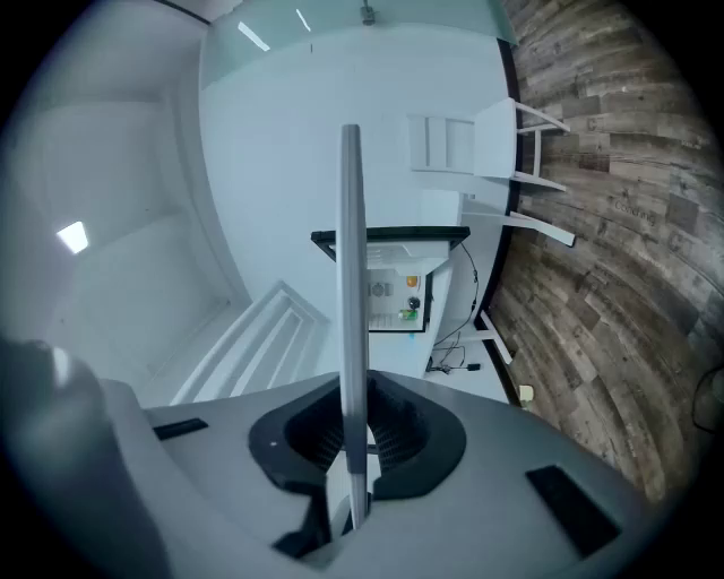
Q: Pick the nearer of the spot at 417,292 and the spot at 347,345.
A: The spot at 347,345.
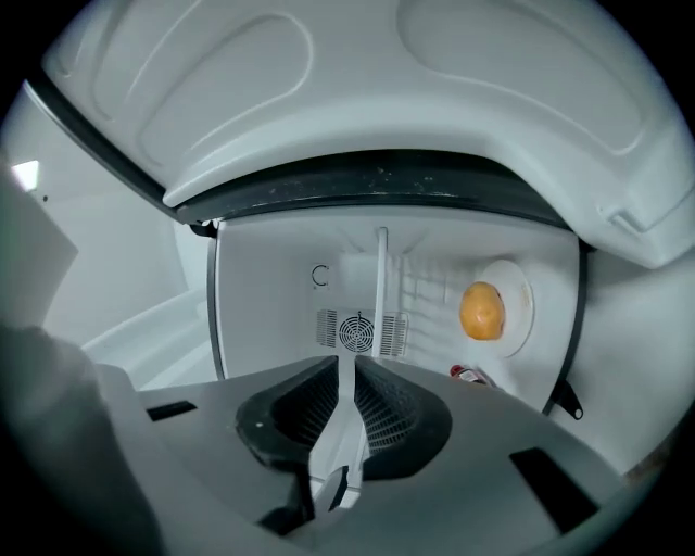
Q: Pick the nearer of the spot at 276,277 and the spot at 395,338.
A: The spot at 276,277.
